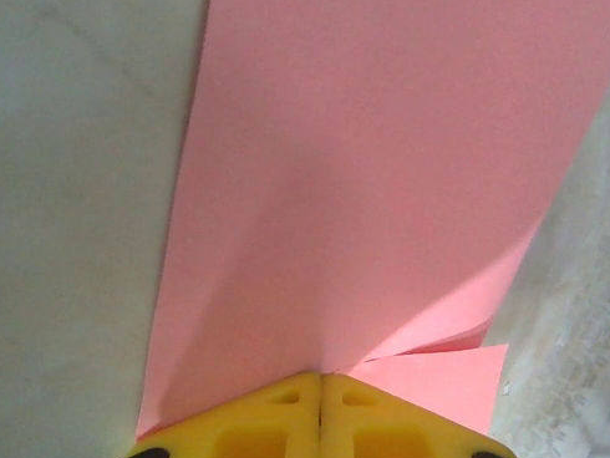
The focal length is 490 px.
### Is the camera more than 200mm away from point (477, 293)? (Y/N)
N

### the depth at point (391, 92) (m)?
0.075m

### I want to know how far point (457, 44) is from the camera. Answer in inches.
3.2in

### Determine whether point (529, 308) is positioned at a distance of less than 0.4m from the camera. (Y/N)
Y

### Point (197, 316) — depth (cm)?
6.8cm

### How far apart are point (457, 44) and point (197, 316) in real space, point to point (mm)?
61mm

